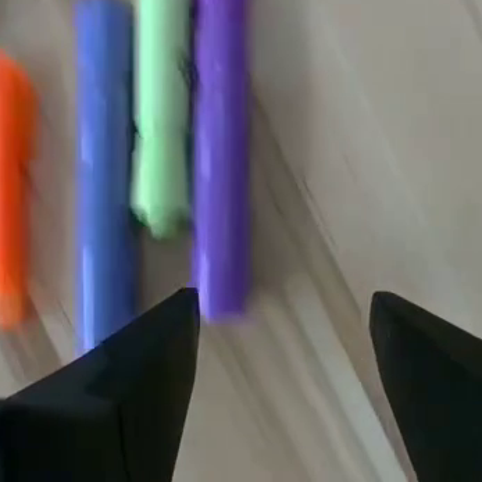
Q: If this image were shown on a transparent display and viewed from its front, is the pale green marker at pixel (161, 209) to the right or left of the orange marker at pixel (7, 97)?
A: Right.
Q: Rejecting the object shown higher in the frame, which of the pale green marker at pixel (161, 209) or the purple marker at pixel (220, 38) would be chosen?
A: The pale green marker.
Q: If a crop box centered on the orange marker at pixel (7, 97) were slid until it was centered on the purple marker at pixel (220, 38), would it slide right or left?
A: Right.
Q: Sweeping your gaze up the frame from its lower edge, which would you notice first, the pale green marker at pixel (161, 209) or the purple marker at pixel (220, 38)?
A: The pale green marker.
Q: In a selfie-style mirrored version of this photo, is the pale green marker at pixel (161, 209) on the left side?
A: No.
